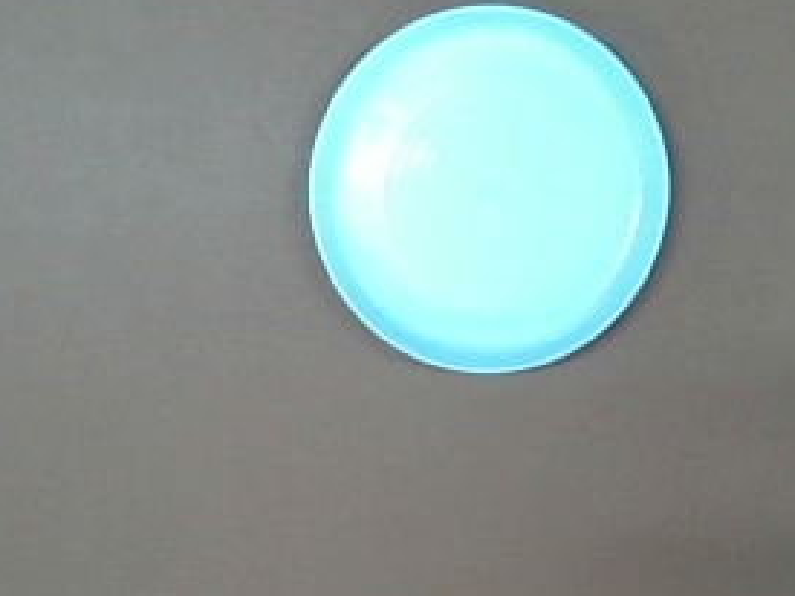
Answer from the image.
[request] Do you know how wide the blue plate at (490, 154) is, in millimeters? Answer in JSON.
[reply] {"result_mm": 185}
